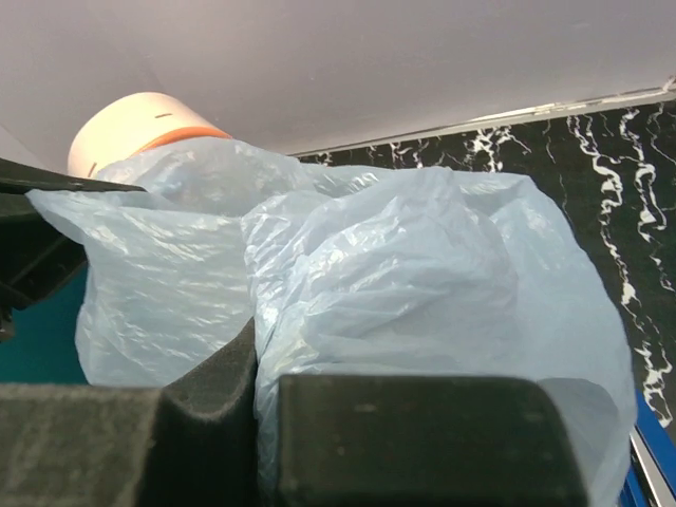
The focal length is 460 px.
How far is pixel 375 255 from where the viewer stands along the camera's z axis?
10.5cm

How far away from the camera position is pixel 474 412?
1.30 inches

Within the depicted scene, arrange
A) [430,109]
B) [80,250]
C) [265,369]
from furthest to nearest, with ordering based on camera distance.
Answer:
[430,109], [80,250], [265,369]

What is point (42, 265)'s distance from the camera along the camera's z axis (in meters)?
0.222

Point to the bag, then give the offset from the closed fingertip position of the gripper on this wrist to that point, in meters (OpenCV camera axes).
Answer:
(402, 265), offset (0.034, -0.016, -0.044)

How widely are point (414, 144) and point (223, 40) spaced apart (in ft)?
1.117

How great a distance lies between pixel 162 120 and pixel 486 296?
554 millimetres

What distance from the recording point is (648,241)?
0.561 m

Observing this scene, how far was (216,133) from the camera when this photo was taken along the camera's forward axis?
56.8cm

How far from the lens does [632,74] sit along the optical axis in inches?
26.80

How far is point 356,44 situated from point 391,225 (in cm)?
63.8

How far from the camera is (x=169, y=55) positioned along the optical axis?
71.3 centimetres

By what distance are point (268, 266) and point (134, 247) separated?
3.74 inches

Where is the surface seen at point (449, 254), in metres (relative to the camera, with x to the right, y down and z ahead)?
(0.025, 0.000, 0.108)

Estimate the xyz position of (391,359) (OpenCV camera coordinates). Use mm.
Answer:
(11, 22, 96)

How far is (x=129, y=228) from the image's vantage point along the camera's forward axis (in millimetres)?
190

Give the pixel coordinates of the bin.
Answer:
(12, 353)

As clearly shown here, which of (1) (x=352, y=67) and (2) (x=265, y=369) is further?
(1) (x=352, y=67)
